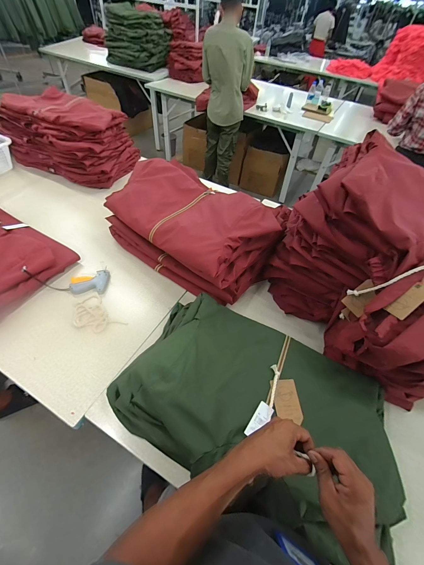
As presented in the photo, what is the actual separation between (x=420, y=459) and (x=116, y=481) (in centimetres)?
118.0

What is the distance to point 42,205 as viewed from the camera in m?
1.106

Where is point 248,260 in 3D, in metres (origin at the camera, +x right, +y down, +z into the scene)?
(0.110, -0.066, 0.757)

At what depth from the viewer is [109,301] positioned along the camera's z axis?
31.92 inches

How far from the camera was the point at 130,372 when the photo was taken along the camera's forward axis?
58.8cm

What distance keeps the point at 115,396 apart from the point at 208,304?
0.325 metres

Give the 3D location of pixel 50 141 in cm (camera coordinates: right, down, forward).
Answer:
(-71.3, -62.2, 109.8)

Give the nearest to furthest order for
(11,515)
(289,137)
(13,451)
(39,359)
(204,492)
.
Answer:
(204,492)
(39,359)
(11,515)
(13,451)
(289,137)

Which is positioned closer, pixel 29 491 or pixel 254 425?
pixel 254 425

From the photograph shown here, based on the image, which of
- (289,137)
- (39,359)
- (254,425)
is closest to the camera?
(254,425)

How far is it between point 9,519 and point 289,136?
301.2cm

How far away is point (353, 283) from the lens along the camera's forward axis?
668mm

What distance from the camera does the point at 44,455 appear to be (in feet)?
3.843

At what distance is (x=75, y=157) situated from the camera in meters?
1.093

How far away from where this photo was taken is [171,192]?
2.840ft

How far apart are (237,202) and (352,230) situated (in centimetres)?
34.6

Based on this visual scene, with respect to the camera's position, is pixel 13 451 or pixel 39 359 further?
pixel 13 451

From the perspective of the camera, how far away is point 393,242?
1.869 ft

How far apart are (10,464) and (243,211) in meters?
1.487

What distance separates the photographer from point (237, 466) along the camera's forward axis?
0.362 m

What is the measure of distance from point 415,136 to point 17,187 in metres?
2.301

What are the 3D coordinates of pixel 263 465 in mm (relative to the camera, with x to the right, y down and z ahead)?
(76, 268, 365)

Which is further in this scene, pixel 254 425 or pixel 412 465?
pixel 412 465
